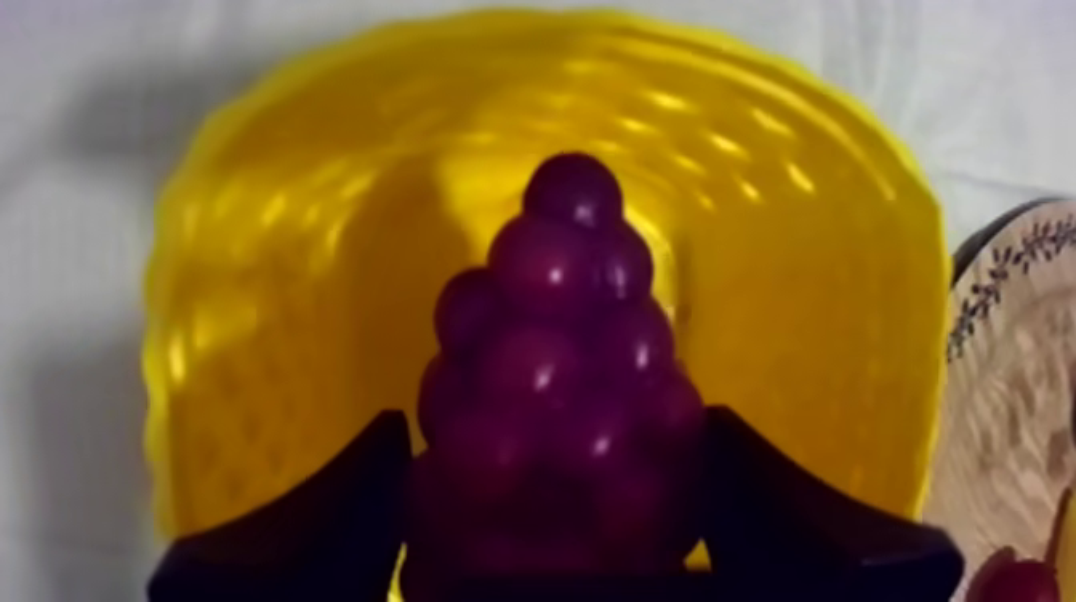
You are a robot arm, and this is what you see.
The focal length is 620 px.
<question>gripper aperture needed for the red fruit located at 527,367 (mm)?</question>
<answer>18 mm</answer>
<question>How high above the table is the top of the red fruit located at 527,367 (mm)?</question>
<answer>125 mm</answer>
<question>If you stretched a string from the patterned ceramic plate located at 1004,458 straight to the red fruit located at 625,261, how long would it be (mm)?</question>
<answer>309 mm</answer>
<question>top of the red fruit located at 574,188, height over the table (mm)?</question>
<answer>115 mm</answer>
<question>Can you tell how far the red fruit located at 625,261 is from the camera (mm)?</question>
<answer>118 mm</answer>
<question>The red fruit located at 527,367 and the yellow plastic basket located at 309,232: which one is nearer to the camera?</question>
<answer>the red fruit</answer>
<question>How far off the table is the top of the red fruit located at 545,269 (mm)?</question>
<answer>121 mm</answer>
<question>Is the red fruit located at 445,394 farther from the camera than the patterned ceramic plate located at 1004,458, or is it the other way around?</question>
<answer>the patterned ceramic plate</answer>
